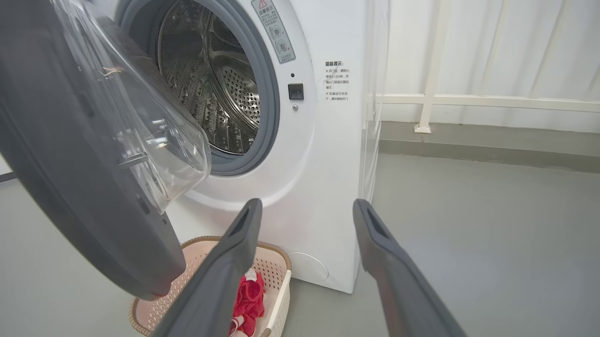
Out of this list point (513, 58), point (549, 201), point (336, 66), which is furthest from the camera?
point (513, 58)

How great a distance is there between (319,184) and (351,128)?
4.10 inches

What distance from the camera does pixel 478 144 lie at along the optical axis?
86.2 cm

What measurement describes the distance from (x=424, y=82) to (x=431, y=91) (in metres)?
0.048

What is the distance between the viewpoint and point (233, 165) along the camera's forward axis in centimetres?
42.9

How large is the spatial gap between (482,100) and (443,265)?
683 millimetres

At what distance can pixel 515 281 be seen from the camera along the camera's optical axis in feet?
1.592

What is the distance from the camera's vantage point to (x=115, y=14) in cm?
33.9

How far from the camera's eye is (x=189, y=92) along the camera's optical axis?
1.947 feet

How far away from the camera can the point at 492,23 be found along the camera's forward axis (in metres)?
0.757

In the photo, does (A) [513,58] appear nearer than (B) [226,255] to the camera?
No

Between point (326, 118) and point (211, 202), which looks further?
point (211, 202)

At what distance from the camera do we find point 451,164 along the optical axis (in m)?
0.873

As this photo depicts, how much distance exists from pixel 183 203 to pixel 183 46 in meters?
0.378

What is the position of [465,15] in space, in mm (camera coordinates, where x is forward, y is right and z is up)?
(772, 574, 536)

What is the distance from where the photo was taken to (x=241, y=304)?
401 mm

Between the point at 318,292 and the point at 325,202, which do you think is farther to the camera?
the point at 318,292

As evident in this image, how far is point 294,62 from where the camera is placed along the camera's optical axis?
0.959 ft

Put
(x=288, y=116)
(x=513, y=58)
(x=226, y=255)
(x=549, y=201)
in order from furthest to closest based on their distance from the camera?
(x=513, y=58), (x=549, y=201), (x=288, y=116), (x=226, y=255)

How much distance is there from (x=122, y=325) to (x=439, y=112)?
1.272m

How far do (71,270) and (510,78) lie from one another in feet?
5.223

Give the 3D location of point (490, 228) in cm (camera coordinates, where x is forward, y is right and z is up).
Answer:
(61.6, 52.1, -16.6)

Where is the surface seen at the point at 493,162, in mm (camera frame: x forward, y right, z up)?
(853, 731, 22)
